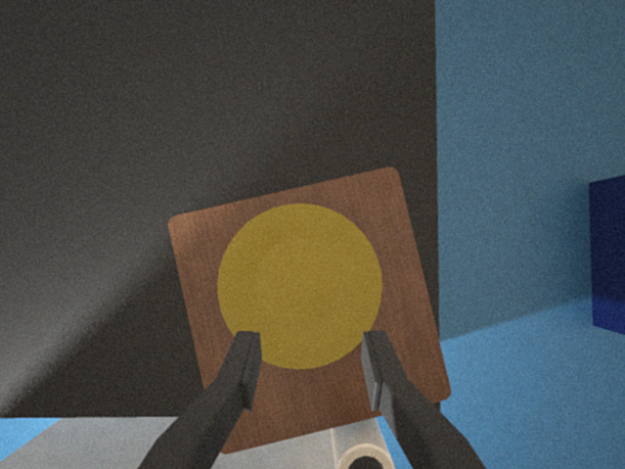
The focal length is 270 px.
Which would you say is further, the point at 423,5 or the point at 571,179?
the point at 571,179

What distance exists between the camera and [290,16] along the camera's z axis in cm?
45.5

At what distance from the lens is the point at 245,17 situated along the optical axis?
45.4 centimetres

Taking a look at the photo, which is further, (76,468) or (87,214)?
(76,468)

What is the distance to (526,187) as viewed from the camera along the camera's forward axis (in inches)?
52.98

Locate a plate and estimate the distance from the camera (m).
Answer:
[300, 285], 0.435 m

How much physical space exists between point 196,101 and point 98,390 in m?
0.488

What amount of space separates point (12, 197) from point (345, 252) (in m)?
0.543

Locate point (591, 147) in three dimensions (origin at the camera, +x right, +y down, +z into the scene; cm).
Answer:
(138.7, -43.0, 135.8)

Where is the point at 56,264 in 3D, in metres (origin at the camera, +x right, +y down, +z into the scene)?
(-0.410, 0.049, 0.435)

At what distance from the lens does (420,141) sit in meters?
0.452

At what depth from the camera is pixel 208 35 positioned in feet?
1.482

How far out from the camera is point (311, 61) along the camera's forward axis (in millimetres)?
453

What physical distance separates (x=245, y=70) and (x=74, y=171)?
0.323 metres

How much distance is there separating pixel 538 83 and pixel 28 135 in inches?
75.98

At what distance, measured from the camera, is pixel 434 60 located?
0.457m

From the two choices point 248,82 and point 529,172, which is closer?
point 248,82

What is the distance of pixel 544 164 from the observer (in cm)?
135.1
